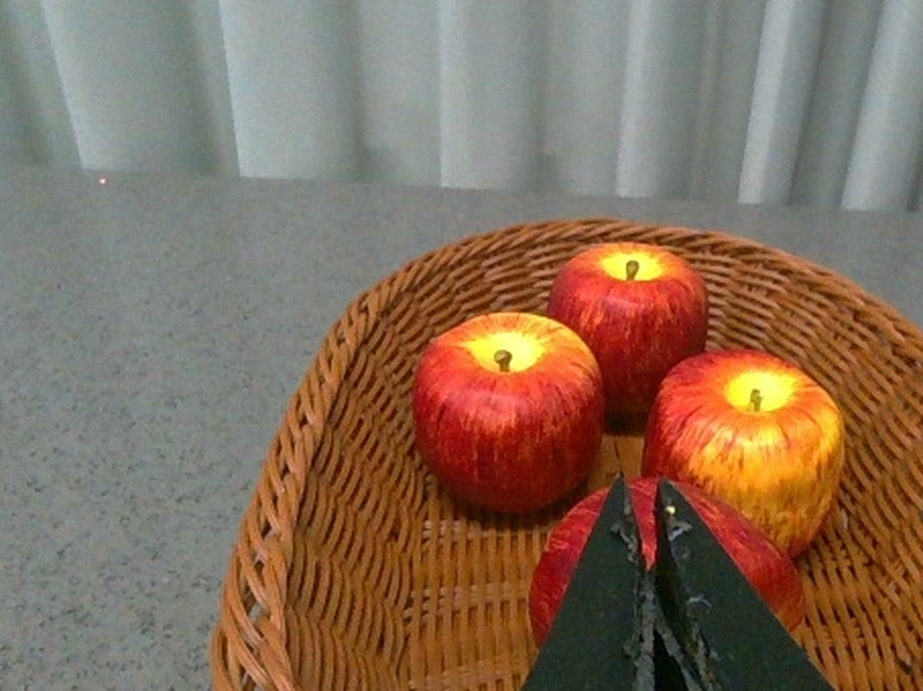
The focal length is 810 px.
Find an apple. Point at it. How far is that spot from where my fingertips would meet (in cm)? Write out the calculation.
Where the fingertips would meet: at (624, 492), depth ≈ 10.2 cm
Apple: at (505, 385), depth ≈ 27.4 cm
Ahead = object depth − fingertip depth = 27.4 − 10.2 = 17.2 cm
Right of the fingertips ≈ -2.5 cm
Down from the fingertips ≈ 0.0 cm
Straight-line distance = √(ahead² + right² + down²) = √(17.2² + (-2.5)² + 0.0²) = 17.4 cm
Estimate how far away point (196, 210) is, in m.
0.590
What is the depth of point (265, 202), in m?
0.606
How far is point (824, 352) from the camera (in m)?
0.357
